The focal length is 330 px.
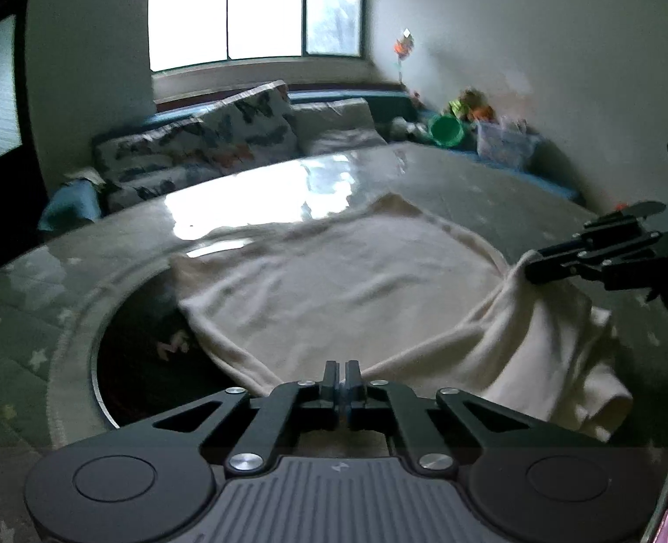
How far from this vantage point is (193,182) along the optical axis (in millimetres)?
1405

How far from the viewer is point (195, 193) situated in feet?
1.51

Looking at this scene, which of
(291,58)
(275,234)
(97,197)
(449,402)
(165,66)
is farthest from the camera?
(291,58)

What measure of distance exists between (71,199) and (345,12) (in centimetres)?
276.6

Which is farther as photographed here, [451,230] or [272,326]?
[451,230]

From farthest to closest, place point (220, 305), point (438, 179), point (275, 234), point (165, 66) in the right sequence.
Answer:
point (165, 66) > point (438, 179) > point (275, 234) > point (220, 305)

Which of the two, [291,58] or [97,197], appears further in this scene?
[291,58]

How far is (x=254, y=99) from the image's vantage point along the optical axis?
1586 mm

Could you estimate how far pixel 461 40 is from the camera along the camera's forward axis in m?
1.81

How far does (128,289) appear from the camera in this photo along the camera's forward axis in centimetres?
26.9

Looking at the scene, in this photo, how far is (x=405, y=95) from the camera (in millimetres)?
2266

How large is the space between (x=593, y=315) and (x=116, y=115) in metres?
2.00

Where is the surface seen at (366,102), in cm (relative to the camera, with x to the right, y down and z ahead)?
(21.1, -113.5, 197.0)

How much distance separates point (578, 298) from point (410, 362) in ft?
0.49

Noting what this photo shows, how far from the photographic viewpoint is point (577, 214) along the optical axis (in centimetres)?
43.9

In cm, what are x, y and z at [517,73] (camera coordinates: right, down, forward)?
(118.2, -132.2, 158.6)

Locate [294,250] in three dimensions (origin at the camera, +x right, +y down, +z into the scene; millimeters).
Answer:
(-38, -20, 316)

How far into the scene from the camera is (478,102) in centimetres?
194.2

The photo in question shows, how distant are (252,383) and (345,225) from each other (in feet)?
0.73

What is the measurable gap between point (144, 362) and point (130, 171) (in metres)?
1.48

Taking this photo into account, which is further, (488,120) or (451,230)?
(488,120)

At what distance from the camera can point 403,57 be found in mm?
2100

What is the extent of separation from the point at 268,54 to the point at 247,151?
4.311ft
